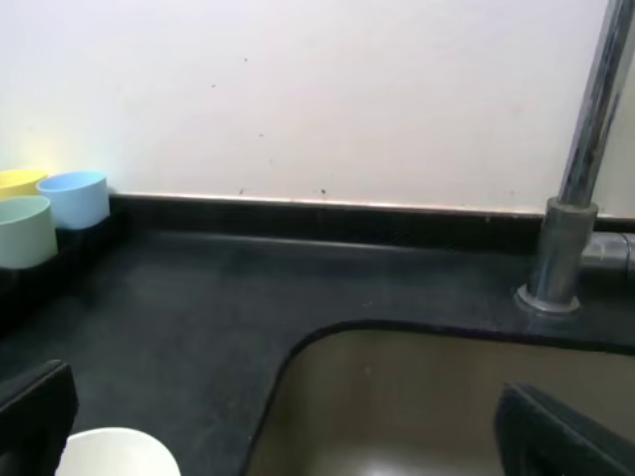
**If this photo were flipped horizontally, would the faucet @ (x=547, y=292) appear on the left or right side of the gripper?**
left

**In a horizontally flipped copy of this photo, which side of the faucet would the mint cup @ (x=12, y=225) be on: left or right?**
right

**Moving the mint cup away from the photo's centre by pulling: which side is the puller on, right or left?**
left

